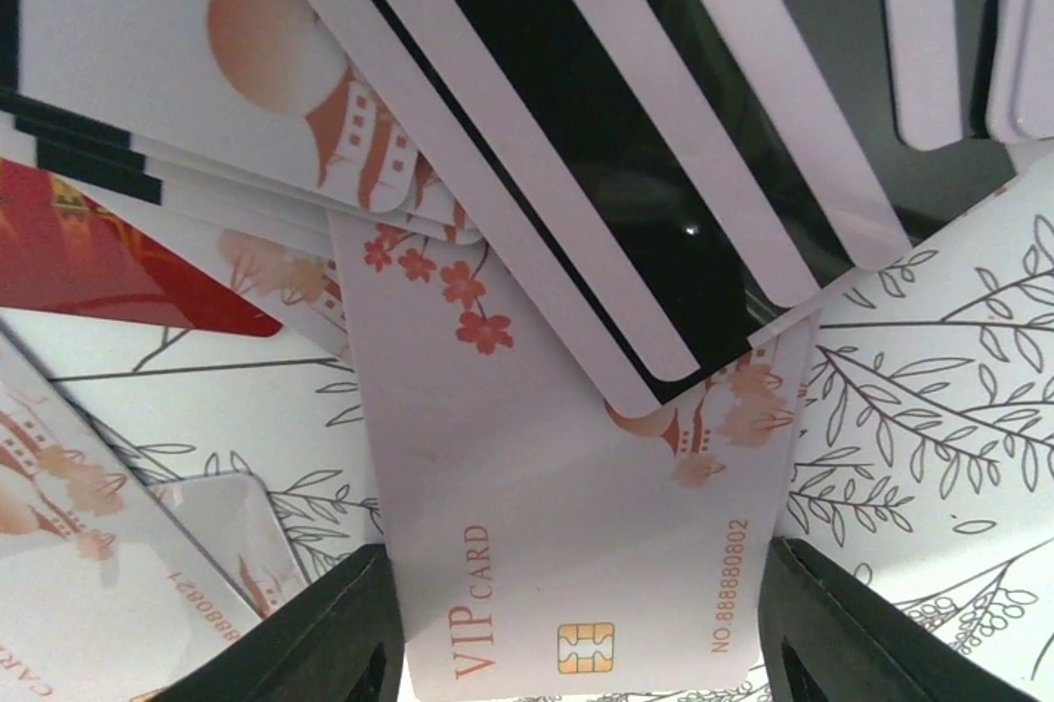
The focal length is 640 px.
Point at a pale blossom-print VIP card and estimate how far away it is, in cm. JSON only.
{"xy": [581, 518], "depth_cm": 8.6}
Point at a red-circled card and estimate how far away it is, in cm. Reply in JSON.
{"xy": [46, 254], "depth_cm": 7.3}
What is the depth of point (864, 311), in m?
0.08
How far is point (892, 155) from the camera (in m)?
0.06
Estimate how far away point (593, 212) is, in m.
0.07
